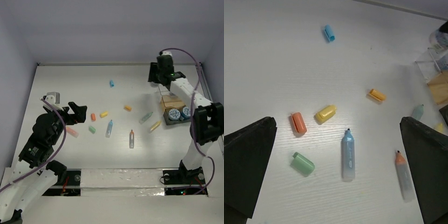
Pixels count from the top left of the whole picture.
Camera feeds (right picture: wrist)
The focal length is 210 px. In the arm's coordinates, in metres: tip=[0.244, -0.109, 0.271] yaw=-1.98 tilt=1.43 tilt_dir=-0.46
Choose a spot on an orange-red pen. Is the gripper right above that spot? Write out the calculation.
Orange-red pen: pixel (404, 174)
Spot straight below the gripper: (284, 179)
Offset right in the image ~ 0.250 m
Offset up in the image ~ 0.024 m
Image right, in the arm's axes = (cos(yaw), sin(yaw)) = (cos(-1.98), sin(-1.98)) = (-0.398, -0.917)
Image up, in the arm's axes = (-sin(yaw), cos(yaw)) = (0.917, -0.398)
Move = offset right * image right + offset up * image up = 0.250 * (-0.398, -0.917) + 0.024 * (0.917, -0.398) = (-0.077, -0.239) m
New position = tip + move = (0.244, -0.109) + (-0.077, -0.239) = (0.167, -0.348) m
Length of the move = sqrt((-0.077)**2 + (-0.239)**2) = 0.251 m
Lined up (within 0.02 m)? 0.251 >= 0.02, so no
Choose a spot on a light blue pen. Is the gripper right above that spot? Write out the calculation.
Light blue pen: pixel (348, 155)
Spot straight below the gripper: (284, 179)
Offset right in the image ~ 0.118 m
Offset up in the image ~ 0.052 m
Image right, in the arm's axes = (cos(yaw), sin(yaw)) = (cos(-1.98), sin(-1.98)) = (-0.398, -0.917)
Image up, in the arm's axes = (-sin(yaw), cos(yaw)) = (0.917, -0.398)
Move = offset right * image right + offset up * image up = 0.118 * (-0.398, -0.917) + 0.052 * (0.917, -0.398) = (0.001, -0.129) m
New position = tip + move = (0.244, -0.109) + (0.001, -0.129) = (0.245, -0.238) m
Length of the move = sqrt(0.001**2 + (-0.129)**2) = 0.129 m
Lined up (within 0.02 m)? 0.129 >= 0.02, so no
